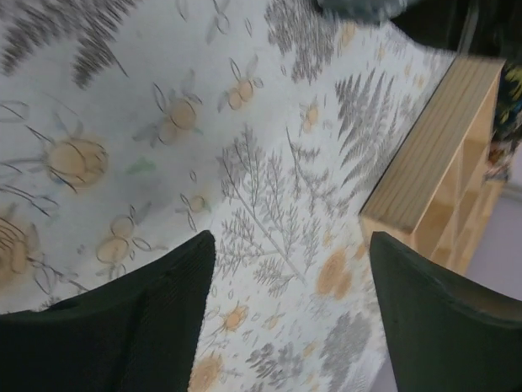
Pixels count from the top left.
Seen from the wrist camera, the floral cloth at <158, 113> is offset from the fingertips by 52 mm left.
Counting only the direction the gripper points, the floral cloth at <158, 113> is ahead of the jaw tips by 33 mm.
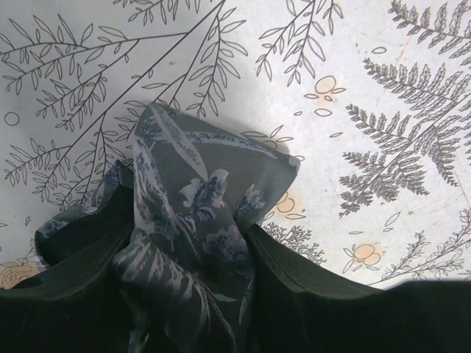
Seen from the wrist camera, the floral cloth at <205, 194> is offset from the fingertips by 6 mm right.
